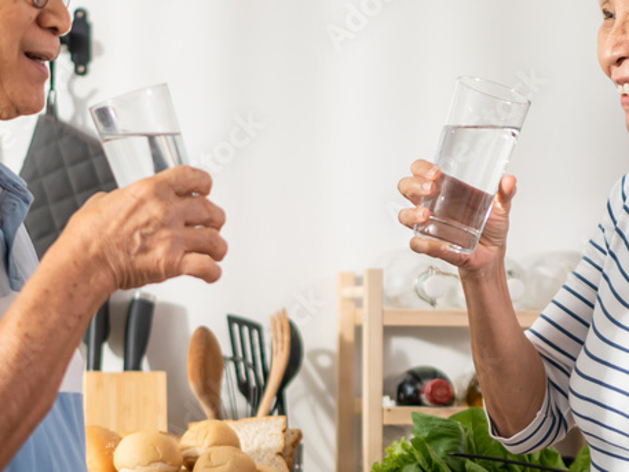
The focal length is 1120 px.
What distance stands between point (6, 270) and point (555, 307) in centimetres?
68

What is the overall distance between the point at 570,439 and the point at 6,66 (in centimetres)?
137

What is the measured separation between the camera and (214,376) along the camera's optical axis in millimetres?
1973

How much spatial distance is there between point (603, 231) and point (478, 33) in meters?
0.86

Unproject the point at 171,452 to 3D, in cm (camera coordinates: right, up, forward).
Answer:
(-22, -33, 170)

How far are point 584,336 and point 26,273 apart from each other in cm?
67

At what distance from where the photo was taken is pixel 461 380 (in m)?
2.06

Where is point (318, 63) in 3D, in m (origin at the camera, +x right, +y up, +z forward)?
(0.01, 0.33, 2.10)

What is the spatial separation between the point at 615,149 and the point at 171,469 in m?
1.06

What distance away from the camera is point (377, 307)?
1.90m

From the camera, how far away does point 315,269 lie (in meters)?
2.10

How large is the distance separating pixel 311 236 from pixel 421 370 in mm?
323

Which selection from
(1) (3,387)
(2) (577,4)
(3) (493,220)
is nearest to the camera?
(1) (3,387)

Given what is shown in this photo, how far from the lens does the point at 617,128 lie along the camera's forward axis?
7.07 feet

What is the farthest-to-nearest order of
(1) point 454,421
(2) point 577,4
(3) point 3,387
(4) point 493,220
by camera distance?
(2) point 577,4 → (1) point 454,421 → (4) point 493,220 → (3) point 3,387

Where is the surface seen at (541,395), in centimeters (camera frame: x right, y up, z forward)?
(28, -19, 137)

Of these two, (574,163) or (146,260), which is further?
(574,163)

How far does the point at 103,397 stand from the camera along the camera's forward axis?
194 centimetres

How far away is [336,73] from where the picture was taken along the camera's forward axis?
2102 mm

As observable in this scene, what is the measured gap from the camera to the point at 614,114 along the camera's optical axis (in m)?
2.16

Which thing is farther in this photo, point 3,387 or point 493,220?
point 493,220

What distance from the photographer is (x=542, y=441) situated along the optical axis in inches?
54.8

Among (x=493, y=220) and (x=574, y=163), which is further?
(x=574, y=163)
